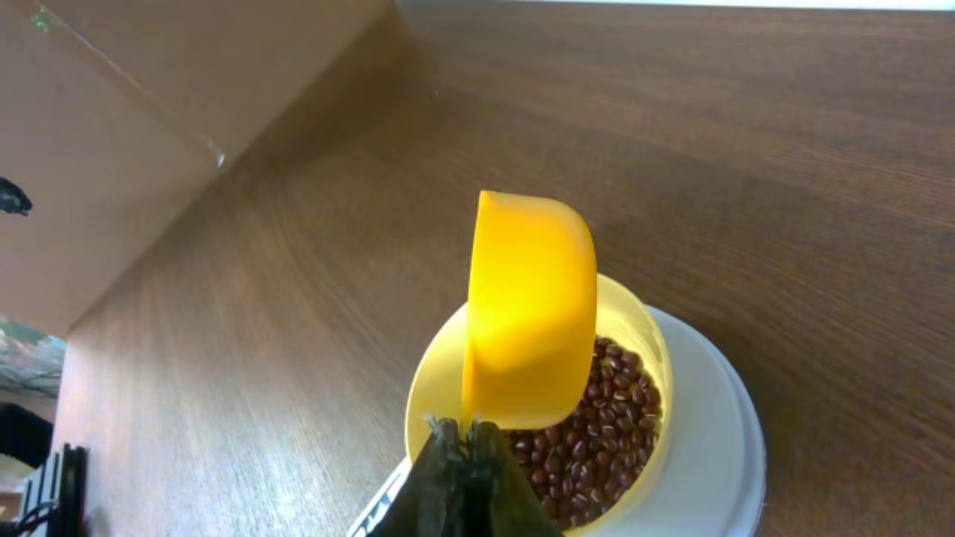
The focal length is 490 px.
- Which vertical rule-of-thirds line is the bowl at pixel (624, 321) nearer to: right or left?
(A) right (B) left
- A
- Is the bowl at pixel (624, 321) closer to the left or right edge of the photo?
(A) left (B) right
- B
